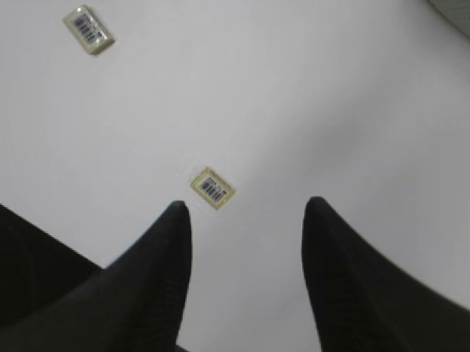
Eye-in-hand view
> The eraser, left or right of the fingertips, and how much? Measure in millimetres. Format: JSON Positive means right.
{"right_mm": -28}
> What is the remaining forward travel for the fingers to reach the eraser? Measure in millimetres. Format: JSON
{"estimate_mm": 181}
